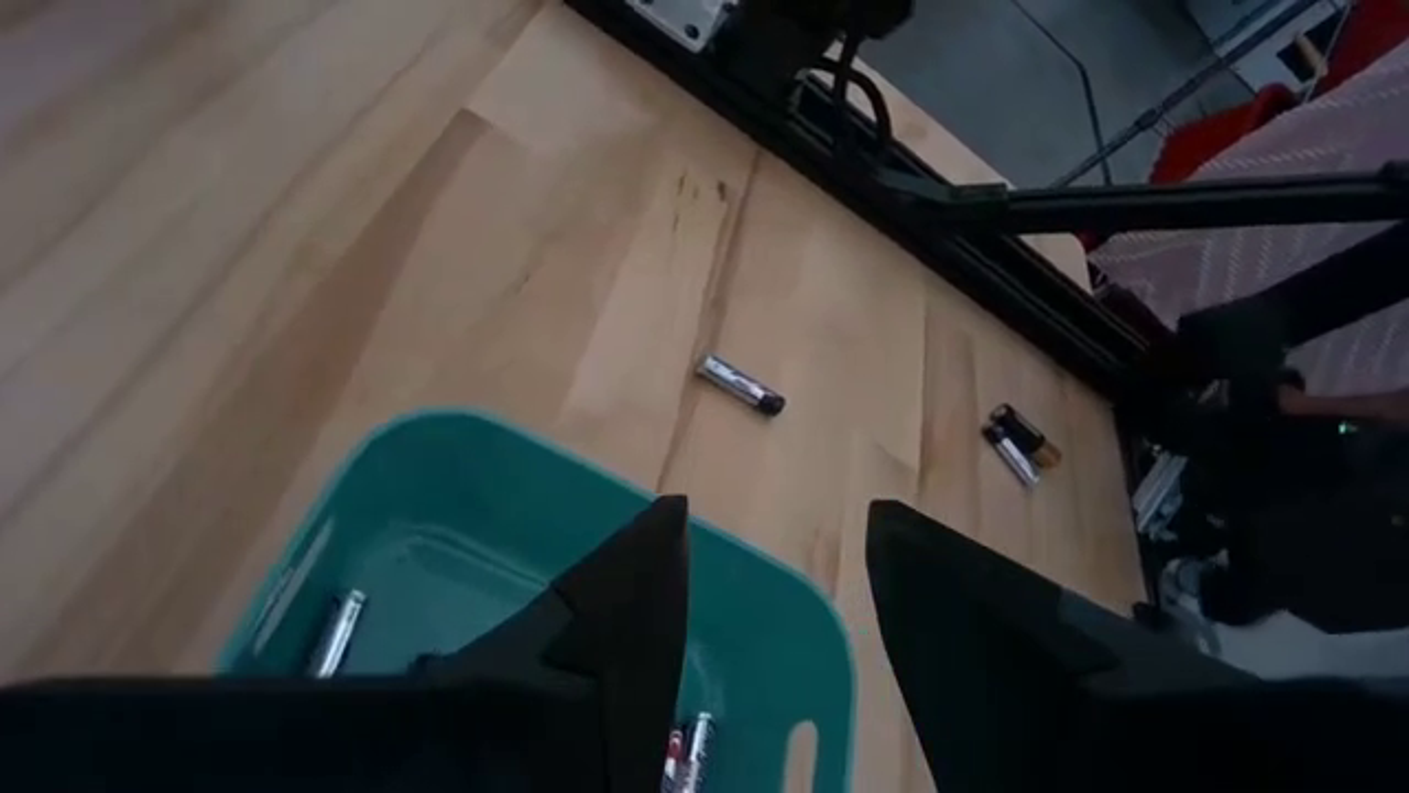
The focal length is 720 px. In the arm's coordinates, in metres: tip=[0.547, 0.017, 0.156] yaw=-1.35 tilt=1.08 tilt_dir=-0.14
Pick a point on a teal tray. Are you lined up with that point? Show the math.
Teal tray: pixel (463, 509)
Where the gripper would land, going straight down: (479, 710)
Gap right in the picture ~ -0.021 m
Gap up in the picture ~ 0.054 m
Picture right, in the arm's axes = (cos(yaw), sin(yaw)) = (cos(-1.35), sin(-1.35)) = (0.219, -0.976)
Picture up, in the arm's axes = (-sin(yaw), cos(yaw)) = (0.976, 0.219)
Move = gap right * picture right + gap up * picture up = -0.021 * (0.219, -0.976) + 0.054 * (0.976, 0.219) = (0.048, 0.032) m
Target = tip + move = (0.547, 0.017) + (0.048, 0.032) = (0.595, 0.049) m
Length of the move = sqrt(0.048**2 + 0.032**2) = 0.058 m
Lined up (within 0.02 m)? 0.058 >= 0.02, so no
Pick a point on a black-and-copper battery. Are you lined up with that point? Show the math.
Black-and-copper battery: pixel (1024, 437)
Where the gripper would land, going straight down: (479, 710)
Gap right in the picture ~ 0.286 m
Gap up in the picture ~ 0.181 m
Picture right, in the arm's axes = (cos(yaw), sin(yaw)) = (cos(-1.35), sin(-1.35)) = (0.219, -0.976)
Picture up, in the arm's axes = (-sin(yaw), cos(yaw)) = (0.976, 0.219)
Move = gap right * picture right + gap up * picture up = 0.286 * (0.219, -0.976) + 0.181 * (0.976, 0.219) = (0.239, -0.239) m
Target = tip + move = (0.547, 0.017) + (0.239, -0.239) = (0.786, -0.222) m
Length of the move = sqrt(0.239**2 + (-0.239)**2) = 0.338 m
Lined up (within 0.02 m)? 0.338 >= 0.02, so no
